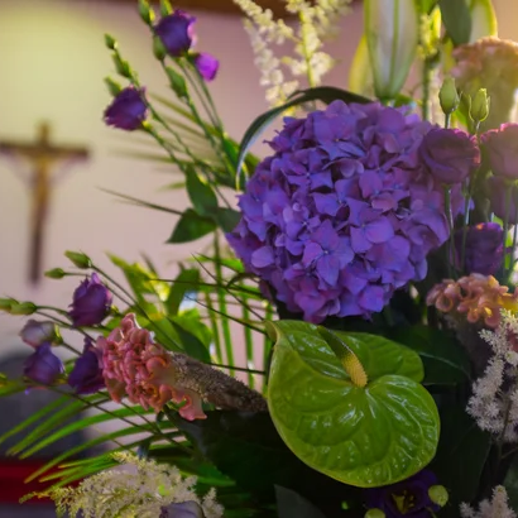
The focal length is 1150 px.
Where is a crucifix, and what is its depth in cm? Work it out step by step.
Position in the image: (41, 182)
Edges: (36, 283), (43, 123)
Size in the image = √((43 − 36)² + (283 − 123)²) = 160 px
Physical size ≈ 58.1 cm
Distance from the camera = focal length × physical size / size in the image = 1150 × 58.1 / 160 = 417.6 cm
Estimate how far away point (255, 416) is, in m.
0.835
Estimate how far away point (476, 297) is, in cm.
80.8
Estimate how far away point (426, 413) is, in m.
0.746
